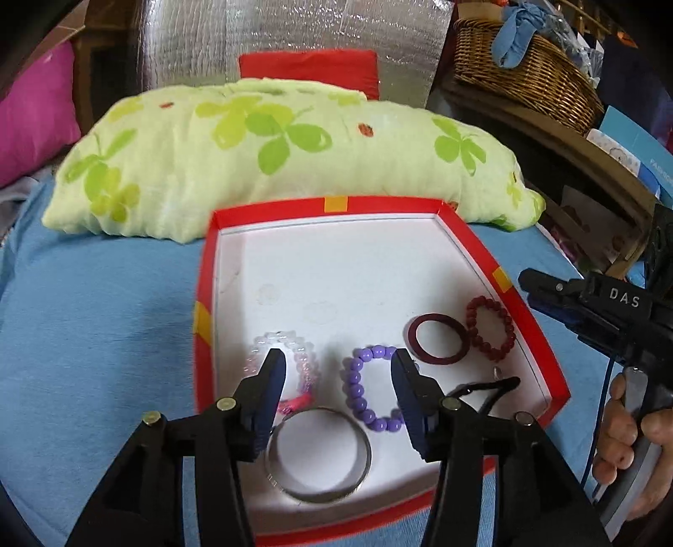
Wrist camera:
Prompt: Point to a green clover-print pillow, then give the depth in inches.
Response: x=295, y=139, 9 in

Prompt: Give a pixel on the shallow red box, and its distance along the optical axis in inches.
Response: x=497, y=272, 9 in

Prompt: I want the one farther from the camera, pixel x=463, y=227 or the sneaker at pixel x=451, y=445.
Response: Not in this picture.

